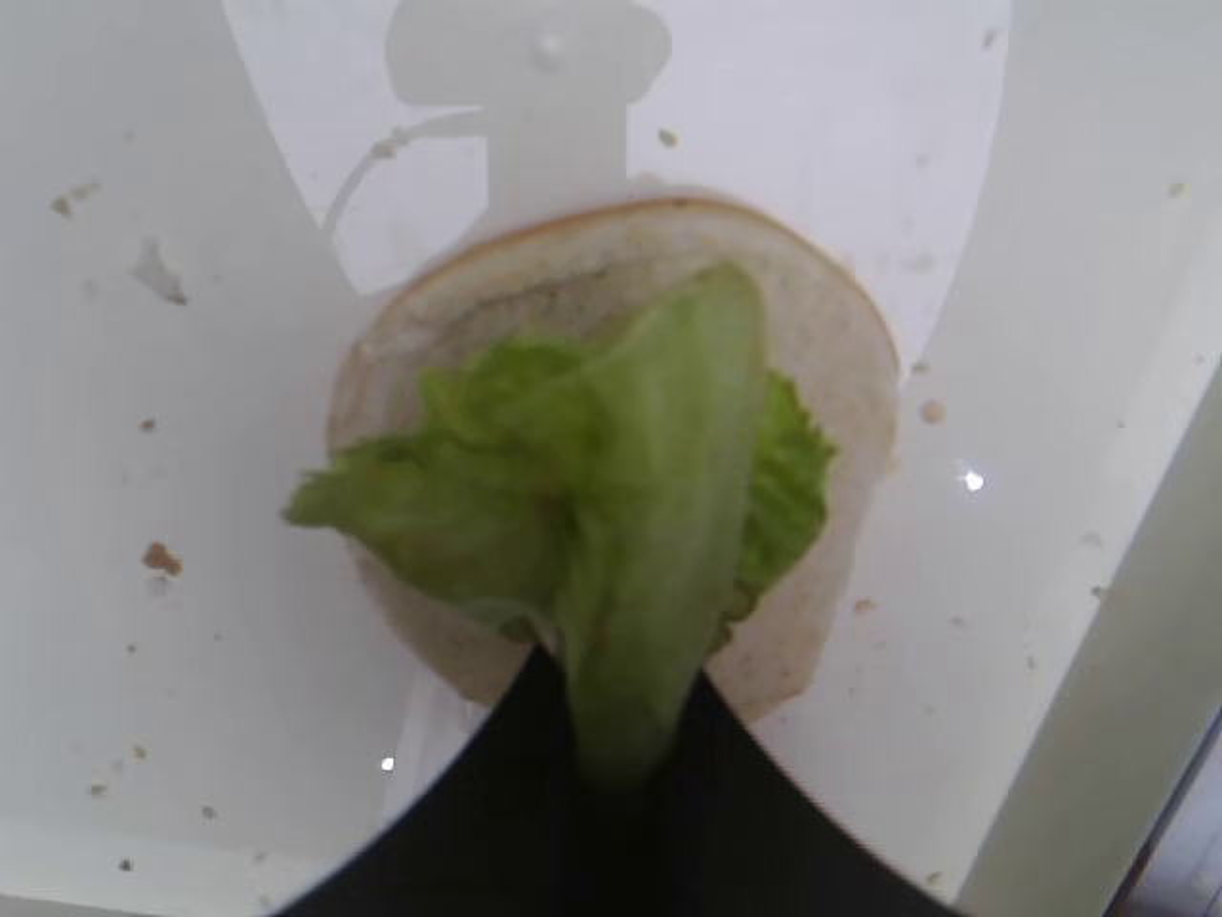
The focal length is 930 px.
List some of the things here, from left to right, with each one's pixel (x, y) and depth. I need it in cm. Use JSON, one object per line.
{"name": "brown crumb", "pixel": [157, 556], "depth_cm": 15.4}
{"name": "round bread slice", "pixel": [579, 276], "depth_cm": 13.0}
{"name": "brown crumb", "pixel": [932, 411], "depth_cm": 15.3}

